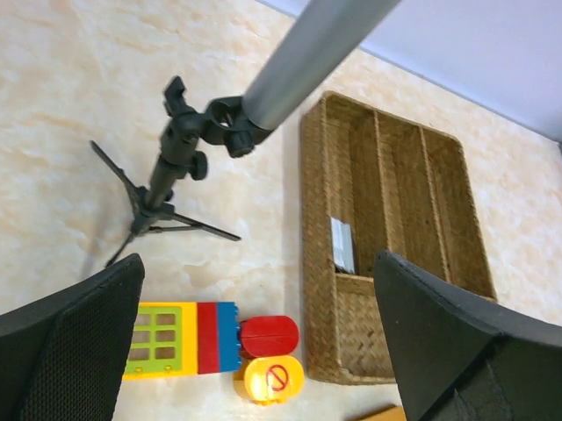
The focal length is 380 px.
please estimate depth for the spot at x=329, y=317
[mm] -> 384 mm, roughly.
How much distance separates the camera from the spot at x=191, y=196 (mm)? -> Estimated at 424 mm.
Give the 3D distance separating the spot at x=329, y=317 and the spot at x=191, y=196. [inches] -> Close to 7.8 in.
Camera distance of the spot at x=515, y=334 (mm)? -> I'd estimate 73 mm.
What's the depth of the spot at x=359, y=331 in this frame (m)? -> It's roughly 0.457 m from the lens.
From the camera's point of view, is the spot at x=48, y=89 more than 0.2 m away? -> Yes.
